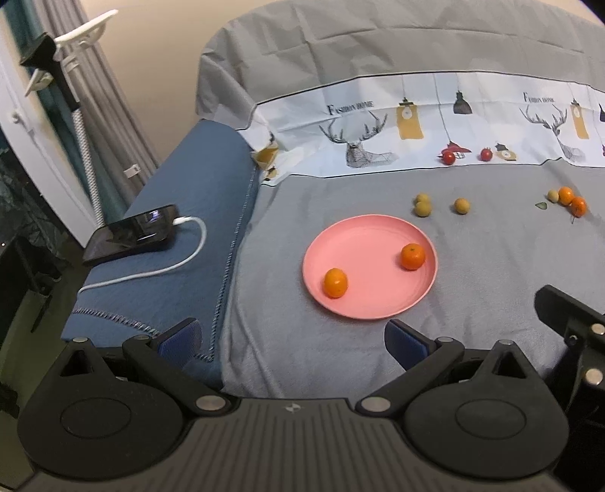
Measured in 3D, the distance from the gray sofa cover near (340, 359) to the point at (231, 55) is 732 mm.
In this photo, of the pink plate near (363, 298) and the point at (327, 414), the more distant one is the pink plate near (363, 298).
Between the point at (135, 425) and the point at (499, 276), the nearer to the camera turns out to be the point at (135, 425).
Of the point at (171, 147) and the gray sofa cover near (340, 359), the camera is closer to the gray sofa cover near (340, 359).
